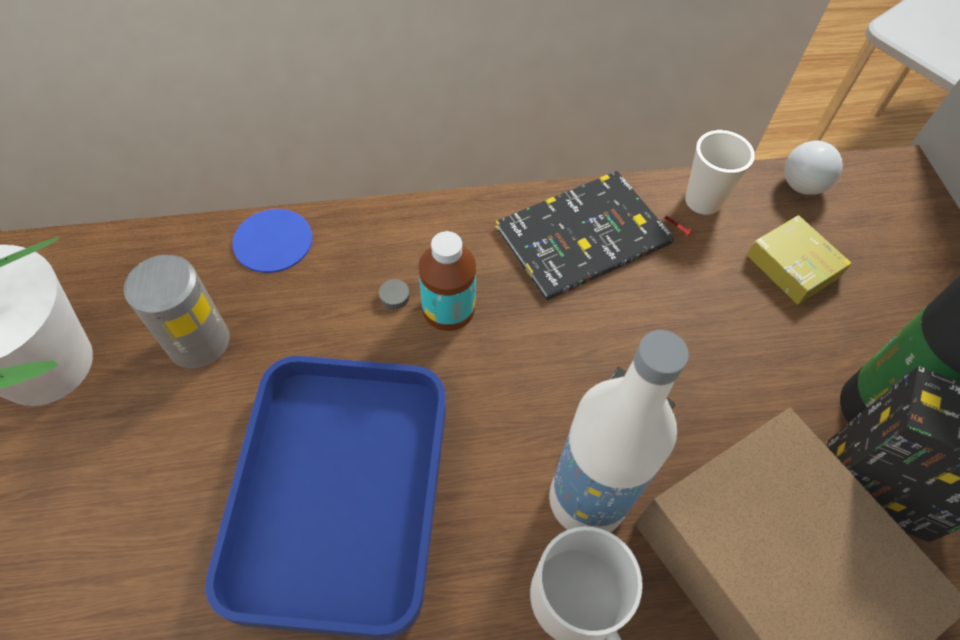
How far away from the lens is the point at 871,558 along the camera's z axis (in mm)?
585

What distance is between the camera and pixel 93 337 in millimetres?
768

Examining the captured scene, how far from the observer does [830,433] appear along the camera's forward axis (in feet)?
2.390

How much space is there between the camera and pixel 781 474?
0.621 meters

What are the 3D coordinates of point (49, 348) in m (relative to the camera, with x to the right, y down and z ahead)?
(-0.405, 0.027, 0.661)

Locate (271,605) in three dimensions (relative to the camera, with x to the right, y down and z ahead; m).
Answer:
(-0.186, 0.255, 0.628)

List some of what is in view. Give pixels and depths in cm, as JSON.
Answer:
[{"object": "book", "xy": [583, 234], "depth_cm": 84.2}, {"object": "ball", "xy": [813, 167], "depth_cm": 84.7}]

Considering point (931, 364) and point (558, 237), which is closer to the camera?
point (931, 364)

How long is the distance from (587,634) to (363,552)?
220 mm

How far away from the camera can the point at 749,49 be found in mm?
1193

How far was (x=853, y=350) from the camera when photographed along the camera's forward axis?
780 mm

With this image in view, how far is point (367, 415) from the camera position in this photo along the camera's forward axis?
724 millimetres

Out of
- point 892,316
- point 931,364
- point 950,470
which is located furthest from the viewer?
point 892,316

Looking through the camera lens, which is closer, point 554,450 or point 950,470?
point 950,470

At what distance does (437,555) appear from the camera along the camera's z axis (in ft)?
2.153

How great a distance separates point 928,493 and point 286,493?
58.0 centimetres

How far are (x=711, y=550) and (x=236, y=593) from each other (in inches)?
16.47

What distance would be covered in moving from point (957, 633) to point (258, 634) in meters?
0.624
